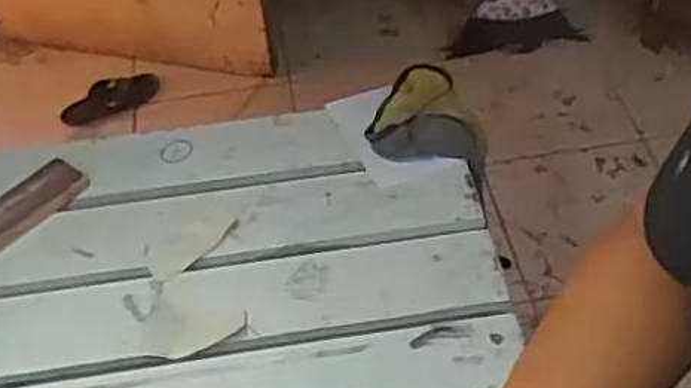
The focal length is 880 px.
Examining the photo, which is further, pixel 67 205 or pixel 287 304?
pixel 67 205

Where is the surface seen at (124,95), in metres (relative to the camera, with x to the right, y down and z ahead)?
(-0.542, -0.240, 2.190)

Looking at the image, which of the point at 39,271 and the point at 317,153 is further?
the point at 317,153

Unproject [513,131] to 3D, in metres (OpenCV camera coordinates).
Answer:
(0.395, -0.146, 2.049)

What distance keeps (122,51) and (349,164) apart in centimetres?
147.6

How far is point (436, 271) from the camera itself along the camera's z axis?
83.0 cm

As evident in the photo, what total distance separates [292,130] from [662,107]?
1363 millimetres

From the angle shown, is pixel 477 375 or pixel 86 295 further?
pixel 86 295

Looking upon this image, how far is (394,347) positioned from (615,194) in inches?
50.66

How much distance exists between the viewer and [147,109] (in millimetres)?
2184

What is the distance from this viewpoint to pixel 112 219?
2.967ft

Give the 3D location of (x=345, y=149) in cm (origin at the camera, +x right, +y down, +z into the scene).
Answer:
(0.1, -4.8, 94.3)

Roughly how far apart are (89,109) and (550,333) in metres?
1.89

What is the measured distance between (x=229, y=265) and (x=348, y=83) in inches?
57.02

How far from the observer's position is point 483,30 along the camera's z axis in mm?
2209

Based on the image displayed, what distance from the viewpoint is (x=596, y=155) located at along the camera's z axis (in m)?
1.99

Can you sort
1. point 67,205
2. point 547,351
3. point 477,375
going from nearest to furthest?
point 547,351 → point 477,375 → point 67,205

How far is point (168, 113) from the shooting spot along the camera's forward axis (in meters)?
2.19

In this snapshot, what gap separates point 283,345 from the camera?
78.2cm

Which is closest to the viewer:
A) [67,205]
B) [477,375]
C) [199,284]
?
[477,375]

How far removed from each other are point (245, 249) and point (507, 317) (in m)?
0.26

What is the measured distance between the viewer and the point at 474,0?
2.29 meters

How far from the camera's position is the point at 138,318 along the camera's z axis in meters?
0.81
